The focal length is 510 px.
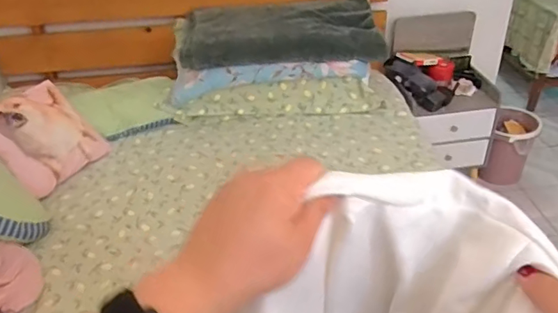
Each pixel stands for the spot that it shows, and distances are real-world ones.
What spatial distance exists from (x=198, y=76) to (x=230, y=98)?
13.5 cm

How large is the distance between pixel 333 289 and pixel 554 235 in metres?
1.700

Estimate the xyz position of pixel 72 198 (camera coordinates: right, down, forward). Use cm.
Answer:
(-55.3, 11.4, 136.2)

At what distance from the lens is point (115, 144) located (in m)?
1.592

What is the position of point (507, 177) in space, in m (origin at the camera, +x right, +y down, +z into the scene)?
(0.945, 0.089, 2.096)

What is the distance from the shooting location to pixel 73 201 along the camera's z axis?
134.6cm

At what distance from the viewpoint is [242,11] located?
1.669m

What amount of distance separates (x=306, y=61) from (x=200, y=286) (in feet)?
4.447

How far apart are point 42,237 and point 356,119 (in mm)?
997

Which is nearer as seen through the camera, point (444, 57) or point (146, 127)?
point (146, 127)

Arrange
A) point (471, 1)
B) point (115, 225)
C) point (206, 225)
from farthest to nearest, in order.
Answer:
point (471, 1) > point (115, 225) > point (206, 225)

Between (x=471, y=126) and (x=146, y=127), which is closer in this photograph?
(x=146, y=127)

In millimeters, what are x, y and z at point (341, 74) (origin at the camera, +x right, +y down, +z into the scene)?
(200, -264, 1631)

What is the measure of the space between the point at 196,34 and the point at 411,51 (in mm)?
897

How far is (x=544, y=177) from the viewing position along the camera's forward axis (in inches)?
86.60

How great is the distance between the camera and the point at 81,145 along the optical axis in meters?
1.469

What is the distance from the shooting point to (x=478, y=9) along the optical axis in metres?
2.222

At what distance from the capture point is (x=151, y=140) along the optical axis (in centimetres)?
161.7

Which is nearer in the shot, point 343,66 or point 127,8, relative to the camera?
point 343,66

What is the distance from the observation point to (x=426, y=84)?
1.939 meters

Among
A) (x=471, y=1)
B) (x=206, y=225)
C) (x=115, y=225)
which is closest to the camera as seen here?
(x=206, y=225)

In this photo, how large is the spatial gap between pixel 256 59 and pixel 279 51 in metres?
0.077

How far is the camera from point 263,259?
30.5 cm
